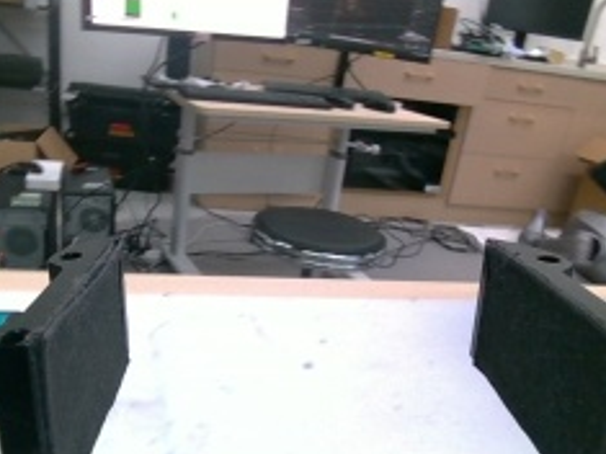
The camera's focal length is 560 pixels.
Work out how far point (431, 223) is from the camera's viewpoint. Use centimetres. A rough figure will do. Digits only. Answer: 303
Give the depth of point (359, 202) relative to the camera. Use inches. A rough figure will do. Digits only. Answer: 115
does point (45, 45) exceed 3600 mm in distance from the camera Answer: No.
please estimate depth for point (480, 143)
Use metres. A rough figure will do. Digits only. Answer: 2.98
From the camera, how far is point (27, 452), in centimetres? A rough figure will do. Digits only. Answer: 7
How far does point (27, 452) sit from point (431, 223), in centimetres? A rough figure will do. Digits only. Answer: 305
